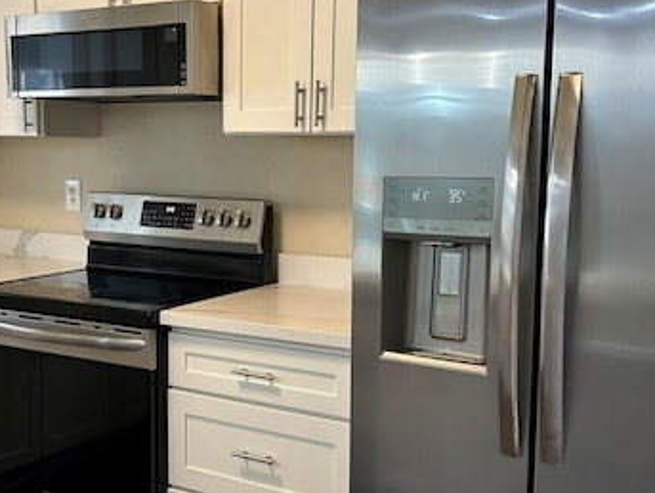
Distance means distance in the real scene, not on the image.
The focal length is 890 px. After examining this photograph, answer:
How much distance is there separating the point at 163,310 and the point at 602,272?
1151 millimetres

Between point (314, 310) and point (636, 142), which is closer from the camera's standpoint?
point (636, 142)

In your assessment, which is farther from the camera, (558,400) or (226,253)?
(226,253)

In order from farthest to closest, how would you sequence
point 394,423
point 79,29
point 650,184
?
point 79,29 > point 394,423 > point 650,184

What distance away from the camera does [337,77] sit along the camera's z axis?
7.78 ft

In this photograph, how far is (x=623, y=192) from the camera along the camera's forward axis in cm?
157

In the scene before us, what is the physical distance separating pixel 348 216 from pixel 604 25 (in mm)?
1222

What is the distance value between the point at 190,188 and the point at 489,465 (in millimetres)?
1587

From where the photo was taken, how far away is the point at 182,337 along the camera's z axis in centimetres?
228

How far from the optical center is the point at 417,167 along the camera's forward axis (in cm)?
175

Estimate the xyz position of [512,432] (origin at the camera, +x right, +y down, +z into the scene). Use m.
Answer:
(0.34, 0.35, 1.67)

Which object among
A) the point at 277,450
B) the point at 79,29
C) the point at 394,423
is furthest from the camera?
the point at 79,29

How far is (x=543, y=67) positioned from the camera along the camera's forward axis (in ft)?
5.33

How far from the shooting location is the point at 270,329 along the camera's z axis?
84.2 inches

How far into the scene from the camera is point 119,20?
256 cm

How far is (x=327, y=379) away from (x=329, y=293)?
549 mm

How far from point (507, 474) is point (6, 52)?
7.05ft

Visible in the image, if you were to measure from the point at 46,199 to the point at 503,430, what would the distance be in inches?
86.4

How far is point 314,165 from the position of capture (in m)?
2.74

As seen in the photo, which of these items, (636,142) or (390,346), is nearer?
(636,142)

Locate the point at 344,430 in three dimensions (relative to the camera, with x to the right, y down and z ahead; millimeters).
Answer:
(39, 434, 2090)

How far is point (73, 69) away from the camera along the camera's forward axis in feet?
8.71

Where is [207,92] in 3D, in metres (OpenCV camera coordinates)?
(-0.35, -0.44, 2.54)
